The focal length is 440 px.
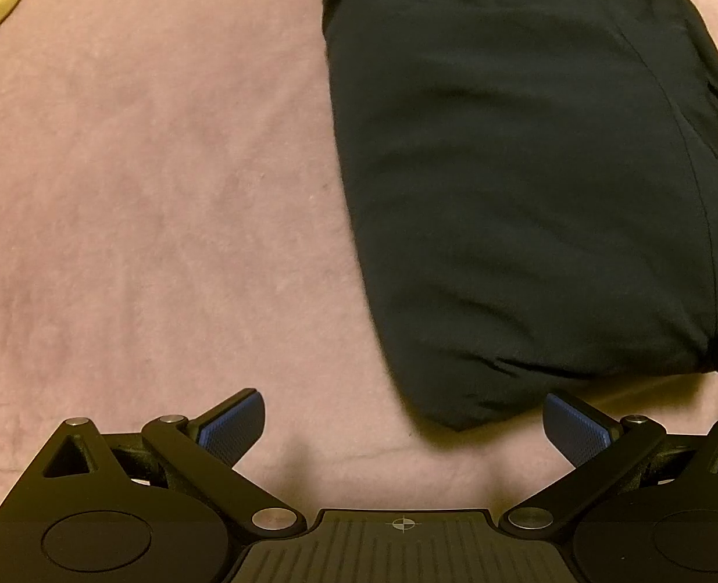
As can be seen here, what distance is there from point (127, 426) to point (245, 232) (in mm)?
149

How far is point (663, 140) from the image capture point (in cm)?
15.3

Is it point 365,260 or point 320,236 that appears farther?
point 320,236

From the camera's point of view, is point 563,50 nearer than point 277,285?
Yes

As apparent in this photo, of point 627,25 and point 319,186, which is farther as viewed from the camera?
point 319,186

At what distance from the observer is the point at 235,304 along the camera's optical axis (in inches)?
10.09

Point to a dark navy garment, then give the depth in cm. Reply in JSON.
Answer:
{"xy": [546, 165], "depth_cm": 16.0}

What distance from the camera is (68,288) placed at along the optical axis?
26.7 centimetres

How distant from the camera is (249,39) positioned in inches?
11.56

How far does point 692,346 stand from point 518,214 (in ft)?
0.324

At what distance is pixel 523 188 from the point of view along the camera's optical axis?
0.162 meters

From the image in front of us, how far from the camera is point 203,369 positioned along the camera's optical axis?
25.1cm

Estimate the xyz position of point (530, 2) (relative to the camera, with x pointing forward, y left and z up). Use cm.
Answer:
(17.7, -8.5, 15.2)

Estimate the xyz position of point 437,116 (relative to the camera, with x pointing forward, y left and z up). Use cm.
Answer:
(18.1, -3.4, 7.8)

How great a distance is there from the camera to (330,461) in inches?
9.39

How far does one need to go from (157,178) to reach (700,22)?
41.5cm

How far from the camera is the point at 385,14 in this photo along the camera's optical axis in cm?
20.1

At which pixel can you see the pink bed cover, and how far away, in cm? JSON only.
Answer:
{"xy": [128, 206], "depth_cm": 27.4}

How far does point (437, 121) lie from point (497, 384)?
0.380 ft
